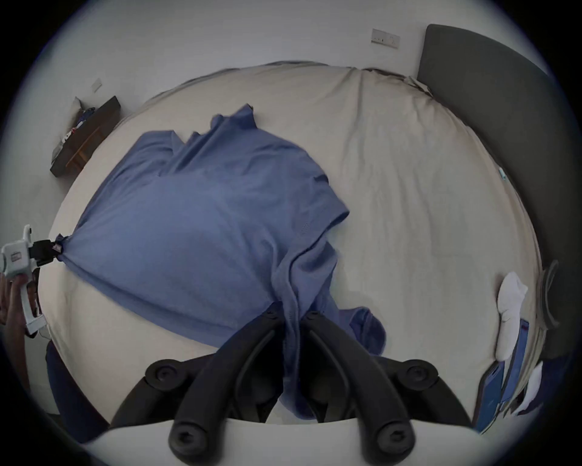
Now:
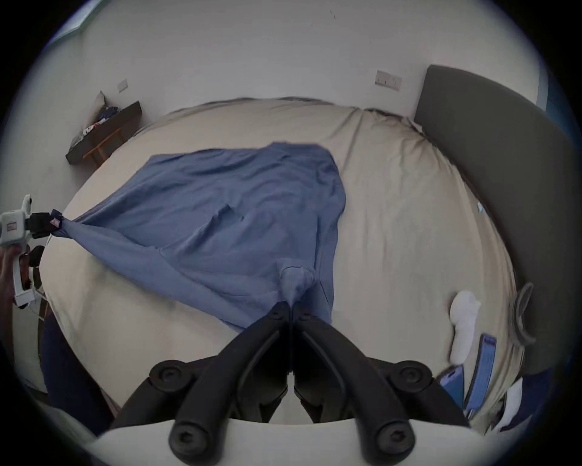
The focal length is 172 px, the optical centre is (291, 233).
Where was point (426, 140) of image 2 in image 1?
[434, 100]
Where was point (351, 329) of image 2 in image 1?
[399, 342]
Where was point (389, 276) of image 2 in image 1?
[439, 261]
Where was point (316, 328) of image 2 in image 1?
on the gripper
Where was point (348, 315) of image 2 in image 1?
[395, 324]
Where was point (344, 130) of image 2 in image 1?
[346, 86]
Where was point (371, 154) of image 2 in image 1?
[384, 109]
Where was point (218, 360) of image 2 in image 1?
on the gripper
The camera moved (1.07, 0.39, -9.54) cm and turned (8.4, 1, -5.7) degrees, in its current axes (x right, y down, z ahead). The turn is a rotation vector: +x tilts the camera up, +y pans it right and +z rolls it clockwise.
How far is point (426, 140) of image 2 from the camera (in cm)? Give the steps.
Match in image 1: (434, 100)
Lens distortion: too large to triangulate
Estimated depth ≈ 67.8 cm
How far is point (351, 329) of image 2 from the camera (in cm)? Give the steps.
Match in image 1: (399, 342)
Lens distortion: too large to triangulate
Estimated depth ≈ 20.8 cm
